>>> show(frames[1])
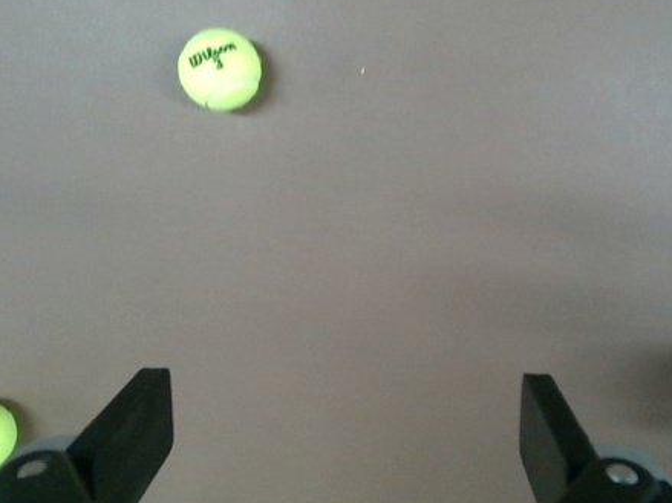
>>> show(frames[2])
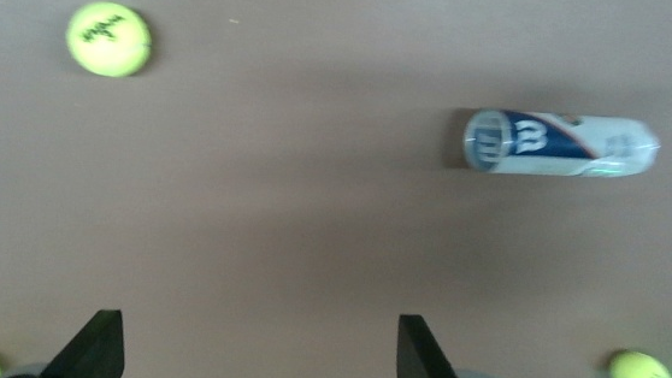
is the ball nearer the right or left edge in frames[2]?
Left

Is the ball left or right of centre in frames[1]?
Left

